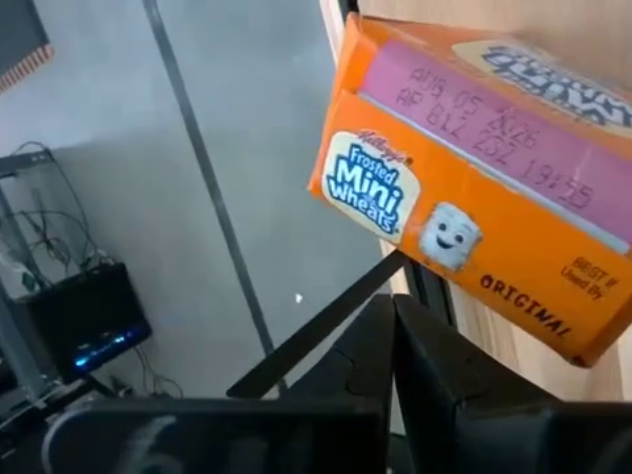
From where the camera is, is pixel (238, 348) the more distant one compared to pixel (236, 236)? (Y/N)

Y

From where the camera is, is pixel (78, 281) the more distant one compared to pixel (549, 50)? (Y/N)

Y

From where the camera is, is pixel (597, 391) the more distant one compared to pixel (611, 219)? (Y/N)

Y

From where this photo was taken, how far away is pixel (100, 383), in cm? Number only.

305

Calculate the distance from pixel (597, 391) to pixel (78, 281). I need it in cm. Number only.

250

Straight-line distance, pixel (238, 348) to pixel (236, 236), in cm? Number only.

62

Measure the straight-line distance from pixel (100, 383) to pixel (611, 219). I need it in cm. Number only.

350

